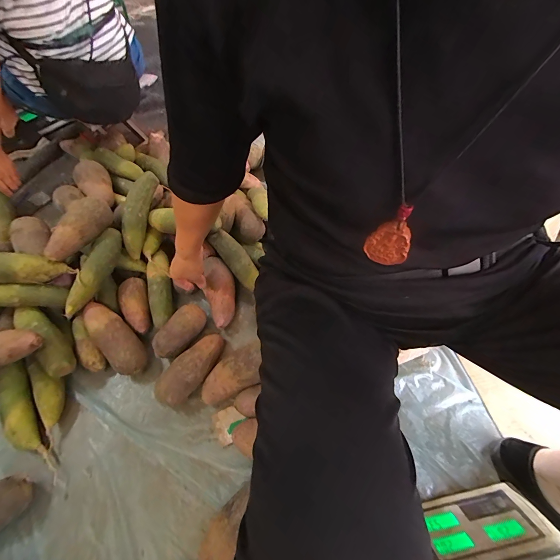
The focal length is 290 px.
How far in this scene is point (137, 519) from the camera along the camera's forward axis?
0.502 meters

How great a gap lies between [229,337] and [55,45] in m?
0.816

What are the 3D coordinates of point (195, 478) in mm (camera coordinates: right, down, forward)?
(-155, 365, 526)

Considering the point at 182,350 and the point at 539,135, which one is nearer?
the point at 539,135

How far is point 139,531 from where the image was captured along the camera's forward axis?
494mm

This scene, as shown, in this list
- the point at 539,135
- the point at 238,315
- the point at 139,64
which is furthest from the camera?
the point at 139,64

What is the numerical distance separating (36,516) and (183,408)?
0.283 meters

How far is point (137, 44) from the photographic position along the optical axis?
2.956 ft

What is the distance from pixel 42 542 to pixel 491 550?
720 mm

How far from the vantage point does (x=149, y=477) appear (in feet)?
1.744

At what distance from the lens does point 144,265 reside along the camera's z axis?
0.731 m

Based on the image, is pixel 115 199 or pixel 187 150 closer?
pixel 187 150

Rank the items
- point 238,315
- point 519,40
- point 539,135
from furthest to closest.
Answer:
point 238,315, point 539,135, point 519,40

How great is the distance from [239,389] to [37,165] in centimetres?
106.4

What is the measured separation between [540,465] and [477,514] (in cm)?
12.8

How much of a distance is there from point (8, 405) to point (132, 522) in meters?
0.331

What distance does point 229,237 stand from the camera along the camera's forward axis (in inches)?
27.58

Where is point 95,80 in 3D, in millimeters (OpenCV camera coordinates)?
(-504, -546, 784)

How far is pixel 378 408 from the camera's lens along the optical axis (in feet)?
0.824

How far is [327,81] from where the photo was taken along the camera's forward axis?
0.513 ft

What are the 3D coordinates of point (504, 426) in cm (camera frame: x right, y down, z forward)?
(45.6, 29.8, 58.2)

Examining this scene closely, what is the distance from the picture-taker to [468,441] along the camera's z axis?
56.1cm
